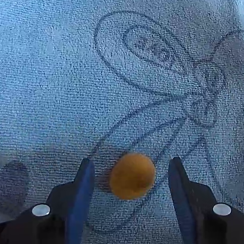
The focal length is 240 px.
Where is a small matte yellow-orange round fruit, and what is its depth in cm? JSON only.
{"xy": [132, 175], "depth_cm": 12.7}
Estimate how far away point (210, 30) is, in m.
0.181
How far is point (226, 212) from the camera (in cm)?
7.4
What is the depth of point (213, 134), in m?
0.158
